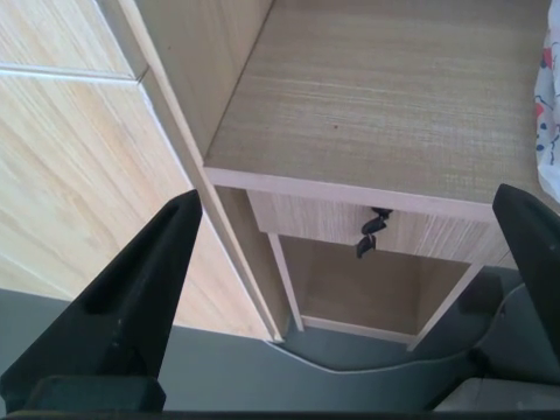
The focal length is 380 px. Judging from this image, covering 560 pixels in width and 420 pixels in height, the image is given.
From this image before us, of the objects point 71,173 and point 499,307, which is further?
point 499,307

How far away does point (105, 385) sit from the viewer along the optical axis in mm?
68

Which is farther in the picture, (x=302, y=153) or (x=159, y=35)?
(x=302, y=153)

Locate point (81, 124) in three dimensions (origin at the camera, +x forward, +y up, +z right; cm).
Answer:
(29.7, 6.4, -14.8)

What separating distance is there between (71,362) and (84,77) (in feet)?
0.753

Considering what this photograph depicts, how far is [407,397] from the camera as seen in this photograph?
76.0 cm

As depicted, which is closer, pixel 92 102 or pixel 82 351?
pixel 82 351

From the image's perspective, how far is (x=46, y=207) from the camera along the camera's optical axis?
0.438 meters

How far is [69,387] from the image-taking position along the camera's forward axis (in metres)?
0.067

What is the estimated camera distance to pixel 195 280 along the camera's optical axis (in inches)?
21.56

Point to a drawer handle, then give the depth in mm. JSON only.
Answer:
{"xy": [369, 229], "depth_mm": 334}

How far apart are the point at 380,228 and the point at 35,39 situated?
286 millimetres

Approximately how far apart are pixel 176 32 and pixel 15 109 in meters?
0.137

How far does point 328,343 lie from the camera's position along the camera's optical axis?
32.81 inches

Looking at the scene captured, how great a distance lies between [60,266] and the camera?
62.1 cm

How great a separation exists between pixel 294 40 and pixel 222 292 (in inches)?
14.02

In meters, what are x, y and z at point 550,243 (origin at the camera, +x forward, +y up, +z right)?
(0.093, -0.009, 0.070)

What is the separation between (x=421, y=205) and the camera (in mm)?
302
